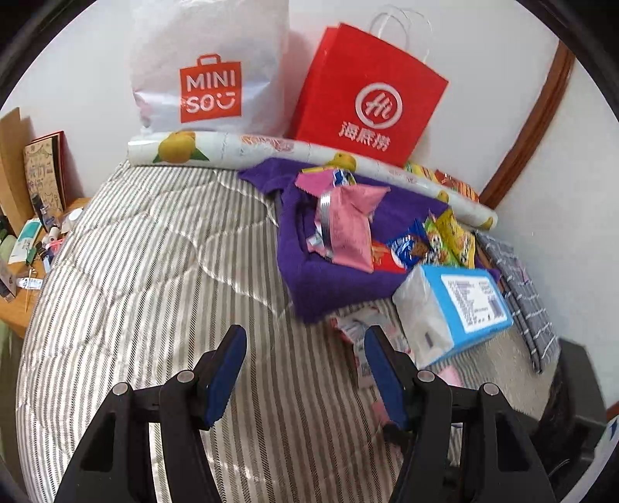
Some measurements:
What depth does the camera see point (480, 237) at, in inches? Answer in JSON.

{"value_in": 16.1}

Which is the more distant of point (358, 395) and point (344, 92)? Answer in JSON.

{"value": "point (344, 92)"}

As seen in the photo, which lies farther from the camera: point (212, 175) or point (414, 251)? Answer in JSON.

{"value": "point (212, 175)"}

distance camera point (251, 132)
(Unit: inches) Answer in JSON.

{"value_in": 12.1}

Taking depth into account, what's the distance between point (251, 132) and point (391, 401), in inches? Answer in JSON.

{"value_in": 14.2}

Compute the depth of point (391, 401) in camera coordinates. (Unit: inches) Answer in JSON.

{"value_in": 2.9}

